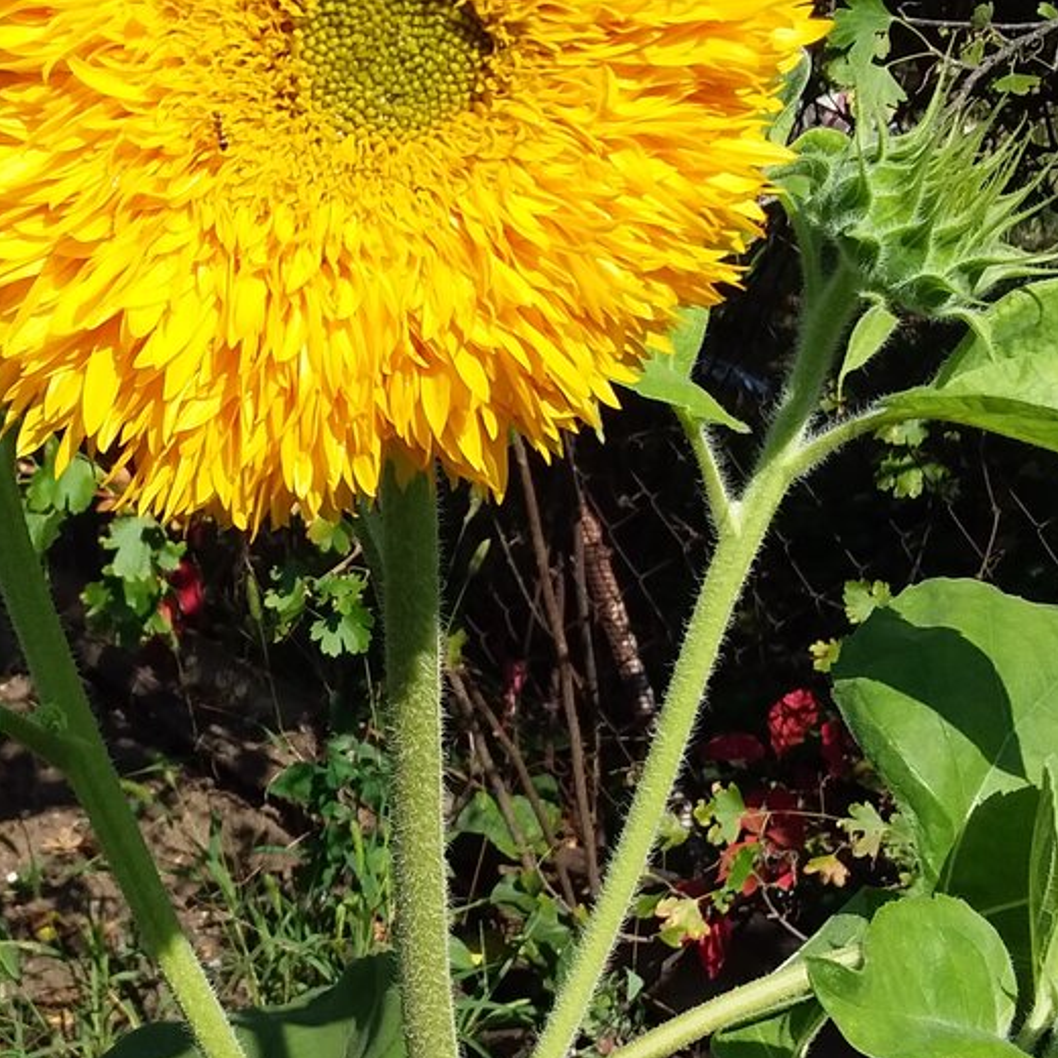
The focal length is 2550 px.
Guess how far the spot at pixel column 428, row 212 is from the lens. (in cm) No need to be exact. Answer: Roughly 38 cm.
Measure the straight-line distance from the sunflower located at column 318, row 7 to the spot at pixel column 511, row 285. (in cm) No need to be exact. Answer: Roughly 6 cm.
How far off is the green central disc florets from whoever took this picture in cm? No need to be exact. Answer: Roughly 40 cm.
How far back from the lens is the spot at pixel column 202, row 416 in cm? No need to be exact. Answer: Roughly 37 cm.
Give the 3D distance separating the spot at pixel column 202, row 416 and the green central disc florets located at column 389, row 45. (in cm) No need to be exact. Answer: Roughly 7 cm.
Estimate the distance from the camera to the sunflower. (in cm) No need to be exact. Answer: Roughly 39 cm.
